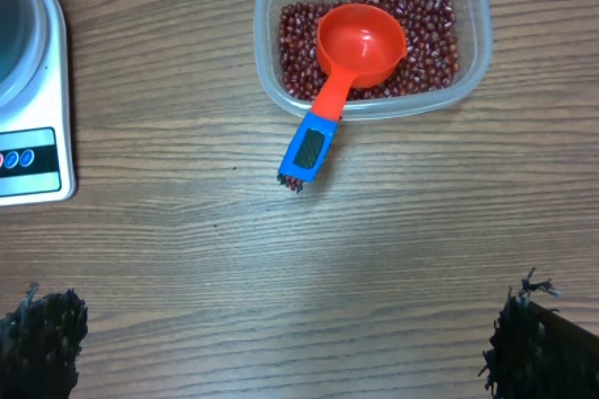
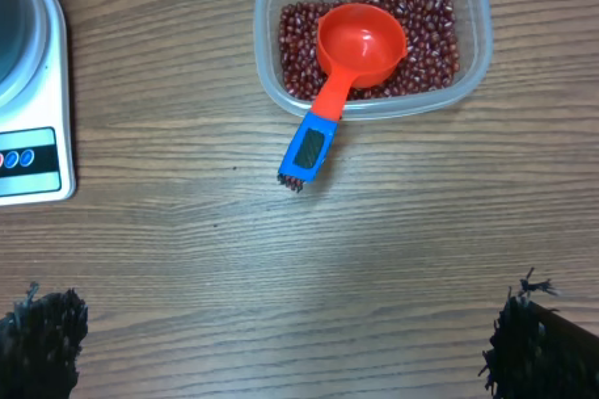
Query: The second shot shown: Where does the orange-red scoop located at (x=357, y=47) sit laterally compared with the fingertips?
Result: 4.7 centimetres right
